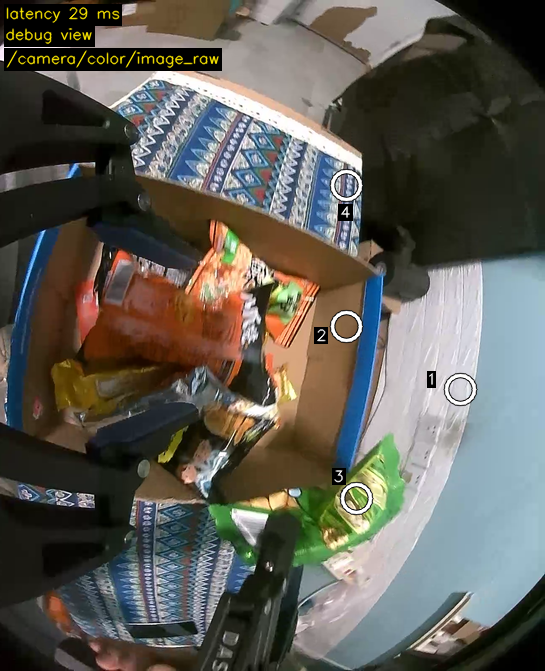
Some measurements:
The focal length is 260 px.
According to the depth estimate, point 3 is 12 cm from the camera.
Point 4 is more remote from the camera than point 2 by 8 cm.
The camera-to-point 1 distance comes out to 59 cm.
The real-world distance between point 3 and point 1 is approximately 72 cm.
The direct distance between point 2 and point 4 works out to 26 cm.
